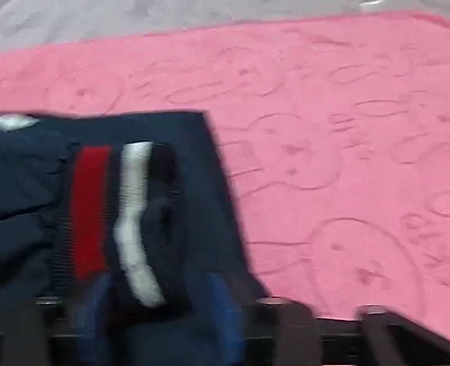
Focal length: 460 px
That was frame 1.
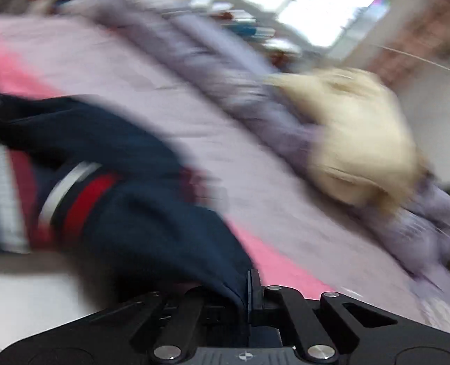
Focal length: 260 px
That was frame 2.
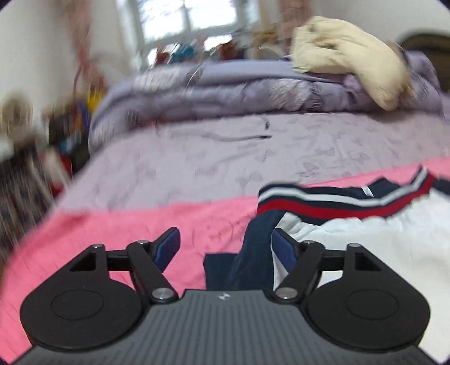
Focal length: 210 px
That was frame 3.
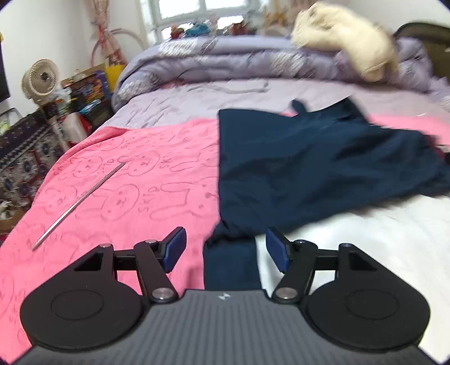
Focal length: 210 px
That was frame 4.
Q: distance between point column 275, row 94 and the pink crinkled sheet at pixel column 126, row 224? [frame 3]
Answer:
around 64.9 cm
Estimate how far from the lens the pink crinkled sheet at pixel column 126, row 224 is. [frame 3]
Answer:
around 32.2 cm
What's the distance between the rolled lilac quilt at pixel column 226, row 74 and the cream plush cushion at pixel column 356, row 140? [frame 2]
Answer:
around 42.5 cm
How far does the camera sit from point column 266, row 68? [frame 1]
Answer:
around 37.6 cm
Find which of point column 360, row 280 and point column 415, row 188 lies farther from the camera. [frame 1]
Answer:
point column 415, row 188
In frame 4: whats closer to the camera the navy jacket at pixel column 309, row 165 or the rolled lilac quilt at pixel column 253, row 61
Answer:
the navy jacket
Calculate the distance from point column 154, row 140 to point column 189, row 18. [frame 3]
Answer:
around 267.2 cm
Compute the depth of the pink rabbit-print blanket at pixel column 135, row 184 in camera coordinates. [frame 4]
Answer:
around 30.4 cm
